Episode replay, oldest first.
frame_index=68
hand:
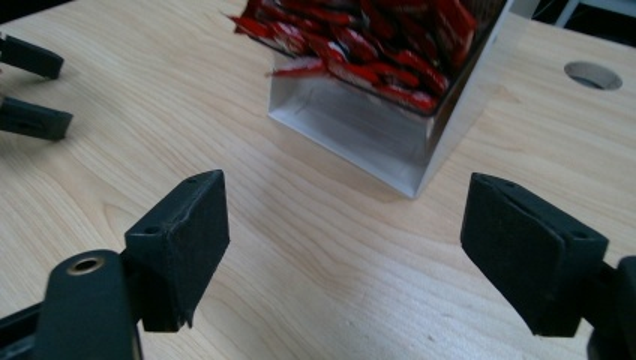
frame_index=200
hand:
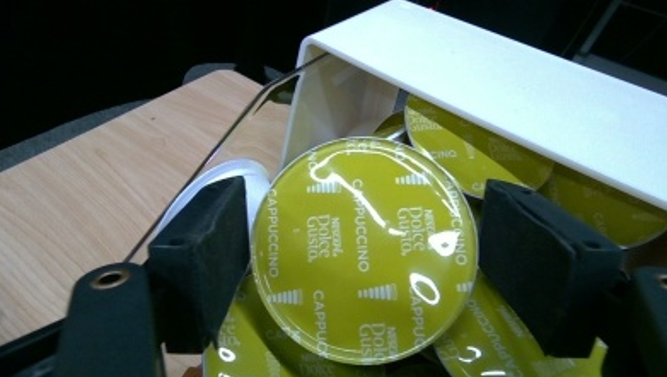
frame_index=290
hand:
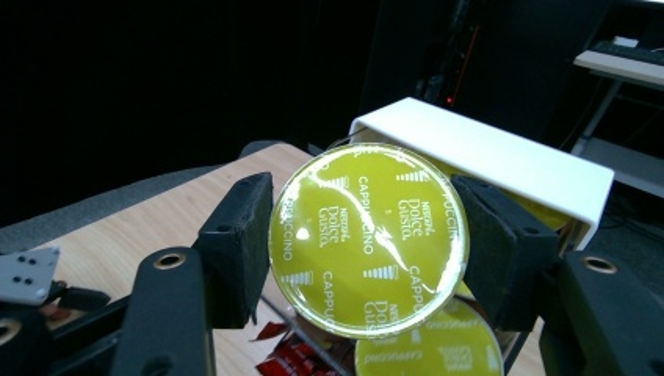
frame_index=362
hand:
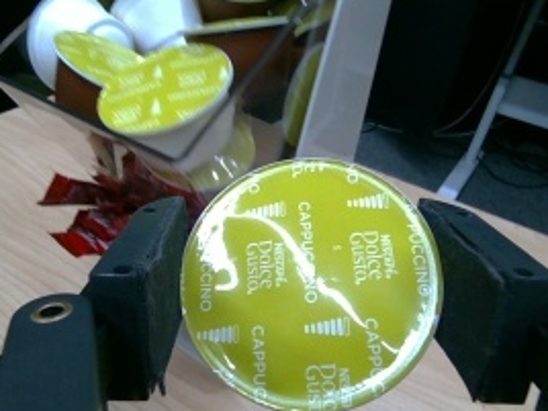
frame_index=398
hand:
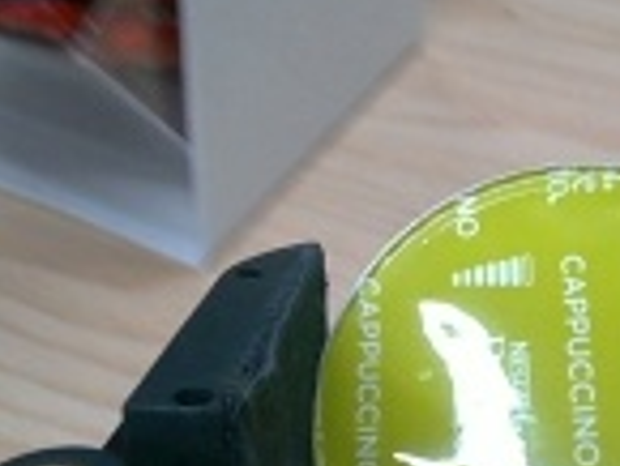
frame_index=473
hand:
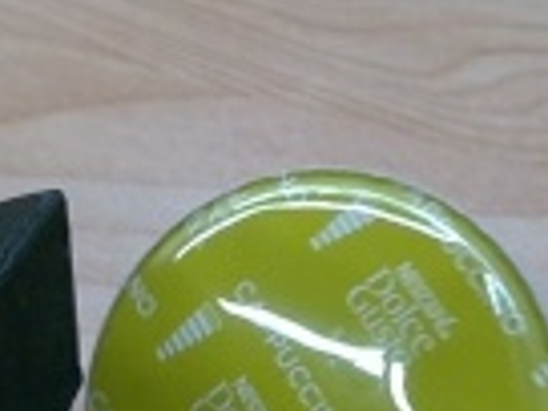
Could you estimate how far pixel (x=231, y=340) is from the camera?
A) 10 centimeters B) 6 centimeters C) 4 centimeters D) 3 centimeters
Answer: A
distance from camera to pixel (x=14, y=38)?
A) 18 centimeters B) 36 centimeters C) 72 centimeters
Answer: A
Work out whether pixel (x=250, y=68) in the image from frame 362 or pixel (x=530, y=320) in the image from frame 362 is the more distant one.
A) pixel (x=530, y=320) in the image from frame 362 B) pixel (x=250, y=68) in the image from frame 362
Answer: B
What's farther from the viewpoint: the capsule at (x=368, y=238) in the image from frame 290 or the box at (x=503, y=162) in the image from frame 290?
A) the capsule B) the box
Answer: B
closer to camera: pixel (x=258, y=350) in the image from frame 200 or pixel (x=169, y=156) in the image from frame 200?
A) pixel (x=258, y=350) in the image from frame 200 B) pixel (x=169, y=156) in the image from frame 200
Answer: A
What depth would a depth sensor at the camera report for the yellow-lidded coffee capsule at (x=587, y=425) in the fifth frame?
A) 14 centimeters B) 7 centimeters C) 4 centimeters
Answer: B
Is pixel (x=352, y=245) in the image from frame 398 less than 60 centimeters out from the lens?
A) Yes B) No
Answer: A
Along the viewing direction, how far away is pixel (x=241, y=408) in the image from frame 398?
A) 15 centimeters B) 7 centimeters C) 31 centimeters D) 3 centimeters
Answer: B
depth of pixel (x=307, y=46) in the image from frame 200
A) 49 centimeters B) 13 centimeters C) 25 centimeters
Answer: B
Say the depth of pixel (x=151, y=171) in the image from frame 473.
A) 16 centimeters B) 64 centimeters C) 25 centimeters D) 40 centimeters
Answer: A
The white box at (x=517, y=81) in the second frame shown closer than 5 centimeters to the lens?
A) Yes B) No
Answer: B
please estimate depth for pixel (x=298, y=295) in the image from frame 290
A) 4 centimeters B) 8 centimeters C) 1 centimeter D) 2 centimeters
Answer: B
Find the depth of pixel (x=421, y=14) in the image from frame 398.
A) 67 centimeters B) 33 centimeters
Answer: B
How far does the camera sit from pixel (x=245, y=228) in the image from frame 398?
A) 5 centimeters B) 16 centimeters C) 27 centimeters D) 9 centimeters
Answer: C
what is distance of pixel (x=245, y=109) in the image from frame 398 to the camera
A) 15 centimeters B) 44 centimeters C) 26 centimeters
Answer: C
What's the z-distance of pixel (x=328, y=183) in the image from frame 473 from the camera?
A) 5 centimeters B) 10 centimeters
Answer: B
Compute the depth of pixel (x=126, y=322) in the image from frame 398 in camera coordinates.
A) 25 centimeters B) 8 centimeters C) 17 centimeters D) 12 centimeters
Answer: A
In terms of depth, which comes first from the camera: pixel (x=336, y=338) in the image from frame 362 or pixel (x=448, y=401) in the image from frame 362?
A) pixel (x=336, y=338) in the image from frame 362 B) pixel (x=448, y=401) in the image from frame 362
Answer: A
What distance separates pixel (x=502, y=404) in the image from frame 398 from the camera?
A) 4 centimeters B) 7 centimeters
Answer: B
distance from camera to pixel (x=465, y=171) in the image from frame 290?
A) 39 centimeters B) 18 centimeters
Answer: B
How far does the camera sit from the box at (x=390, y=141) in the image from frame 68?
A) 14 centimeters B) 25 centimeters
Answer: B
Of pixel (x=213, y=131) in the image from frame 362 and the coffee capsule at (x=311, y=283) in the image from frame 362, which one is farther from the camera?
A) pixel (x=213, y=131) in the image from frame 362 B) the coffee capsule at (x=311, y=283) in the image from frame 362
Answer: A
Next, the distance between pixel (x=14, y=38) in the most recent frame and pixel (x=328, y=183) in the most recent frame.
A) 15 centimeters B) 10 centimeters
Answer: B
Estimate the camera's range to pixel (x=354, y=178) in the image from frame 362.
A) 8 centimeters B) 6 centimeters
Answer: A
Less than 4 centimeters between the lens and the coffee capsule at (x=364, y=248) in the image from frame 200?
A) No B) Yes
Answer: A
